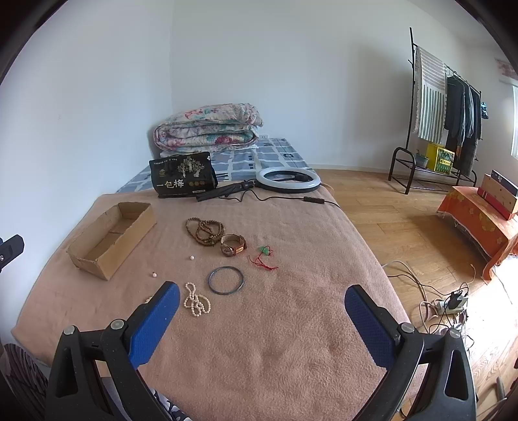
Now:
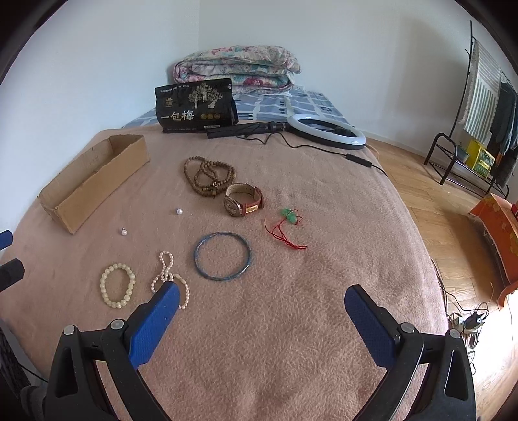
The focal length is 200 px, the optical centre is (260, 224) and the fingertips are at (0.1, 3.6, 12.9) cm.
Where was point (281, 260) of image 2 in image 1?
[263, 277]
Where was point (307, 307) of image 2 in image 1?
[282, 300]
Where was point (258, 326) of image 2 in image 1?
[255, 315]
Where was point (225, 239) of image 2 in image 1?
[226, 270]
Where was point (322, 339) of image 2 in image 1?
[295, 317]
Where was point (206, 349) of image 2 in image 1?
[226, 332]
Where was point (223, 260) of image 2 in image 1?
[227, 282]
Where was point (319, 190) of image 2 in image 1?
[283, 231]
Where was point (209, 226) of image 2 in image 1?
[214, 264]
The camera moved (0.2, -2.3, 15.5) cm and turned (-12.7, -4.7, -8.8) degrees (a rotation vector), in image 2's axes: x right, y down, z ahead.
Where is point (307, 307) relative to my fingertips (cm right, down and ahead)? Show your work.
In image 1: (282, 300)
Lens distortion: small
With the camera's turn undone = (282, 300) rotated by (12.7, 4.7, 8.8) degrees = (289, 257)
Disparity in y = 257 − 307 = -50 px
Pixels from centre = 257 − 224 = 33 px
Depth = (focal length × move down − pixels from centre × move ahead) / disparity = (200 × (-2.3) − 33 × 15.5) / (-50) = (-460 − 511.5) / (-50) = -971.5 / (-50) = 19.4 cm
Right of the camera ≈ 5.0 cm
Down from the camera ≈ 8.7 cm
From the fingertips = (right, down, depth) − fingertips = (5.0, 8.7, 19.4) − (0.1, 3.6, 12.9) = (4.9, 5.1, 6.5) cm
Between the fingers? no
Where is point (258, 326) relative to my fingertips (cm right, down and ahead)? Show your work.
In image 1: (255, 315)
Lens distortion: small
With the camera's turn undone = (255, 315) rotated by (12.7, 4.7, 8.8) degrees = (262, 265)
Disparity in y = 265 − 326 = -61 px
Pixels from centre = 265 − 224 = 41 px
Depth = (focal length × move down − pixels from centre × move ahead) / disparity = (200 × (-2.3) − 41 × 15.5) / (-61) = (-460 − 635.5) / (-61) = -1095.5 / (-61) = 18.0 cm
Right of the camera ≈ -0.2 cm
Down from the camera ≈ 10.1 cm
From the fingertips = (right, down, depth) − fingertips = (-0.2, 10.1, 18.0) − (0.1, 3.6, 12.9) = (-0.3, 6.5, 5.1) cm
Between the fingers? no
